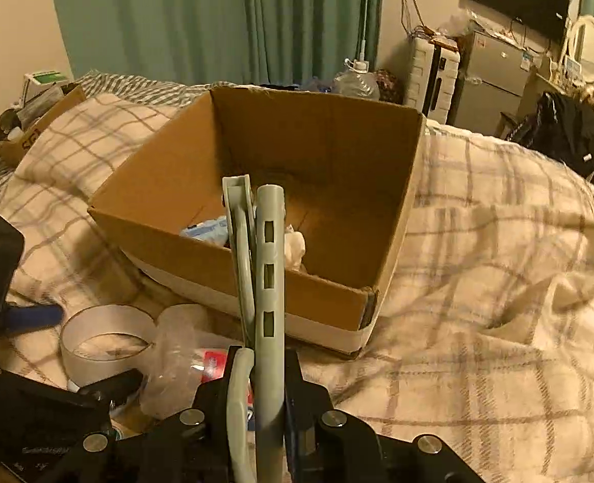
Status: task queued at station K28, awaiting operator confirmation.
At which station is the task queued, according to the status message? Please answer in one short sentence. The task is queued at station K28.
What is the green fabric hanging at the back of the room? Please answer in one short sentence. It is a curtain.
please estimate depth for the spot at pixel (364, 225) 11.8 in.
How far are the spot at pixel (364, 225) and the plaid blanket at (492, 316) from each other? 5.7 in.
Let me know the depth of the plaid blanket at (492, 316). 8.2 in.
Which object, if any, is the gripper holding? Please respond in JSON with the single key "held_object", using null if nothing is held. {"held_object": null}
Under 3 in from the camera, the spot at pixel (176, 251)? No.
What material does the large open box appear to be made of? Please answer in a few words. Brown cardboard
